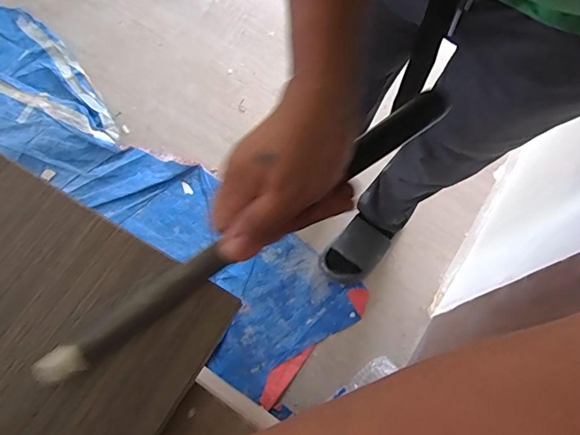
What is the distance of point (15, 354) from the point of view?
26.5cm

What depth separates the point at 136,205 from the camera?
112.1 centimetres

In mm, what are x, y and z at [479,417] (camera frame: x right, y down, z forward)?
(48, 51, 113)

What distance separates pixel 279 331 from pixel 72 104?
0.812 metres

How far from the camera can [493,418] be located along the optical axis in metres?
0.110

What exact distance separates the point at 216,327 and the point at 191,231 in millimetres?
832

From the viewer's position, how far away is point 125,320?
269 millimetres

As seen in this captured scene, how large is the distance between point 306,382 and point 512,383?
0.929 m

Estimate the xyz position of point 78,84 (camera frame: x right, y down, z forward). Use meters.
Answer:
(-0.582, -0.367, 1.226)

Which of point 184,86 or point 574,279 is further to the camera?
point 184,86

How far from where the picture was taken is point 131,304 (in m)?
0.274

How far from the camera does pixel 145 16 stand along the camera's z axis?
52.47 inches

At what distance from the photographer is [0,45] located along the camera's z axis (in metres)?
1.277

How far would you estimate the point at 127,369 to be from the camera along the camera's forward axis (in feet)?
0.866

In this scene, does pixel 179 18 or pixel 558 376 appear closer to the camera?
pixel 558 376

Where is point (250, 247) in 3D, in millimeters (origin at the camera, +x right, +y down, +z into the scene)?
(-25, 19, 282)

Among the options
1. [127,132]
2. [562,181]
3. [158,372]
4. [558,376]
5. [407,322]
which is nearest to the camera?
[558,376]

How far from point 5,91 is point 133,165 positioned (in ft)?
1.396

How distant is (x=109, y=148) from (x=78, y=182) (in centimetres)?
11.8

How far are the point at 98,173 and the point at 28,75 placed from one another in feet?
1.254

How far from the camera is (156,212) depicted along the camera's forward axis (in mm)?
1117

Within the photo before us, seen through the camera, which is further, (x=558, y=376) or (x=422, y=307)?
(x=422, y=307)

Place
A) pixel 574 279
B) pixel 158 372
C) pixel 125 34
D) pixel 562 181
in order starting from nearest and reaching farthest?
pixel 158 372 → pixel 574 279 → pixel 562 181 → pixel 125 34
